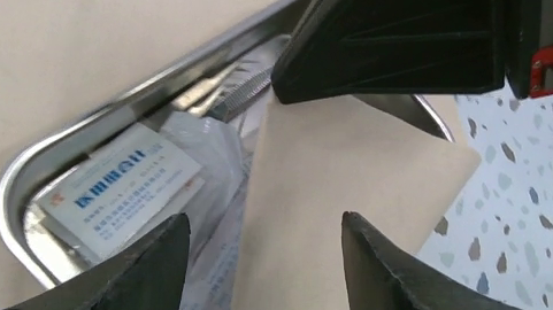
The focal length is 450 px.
Forward gap along the gripper's pointing direction between gripper tips and the shiny steel tray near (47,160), in cm?
4.8 centimetres

Does the extended centerline of the gripper come within 5 centimetres of the shiny steel tray?
No

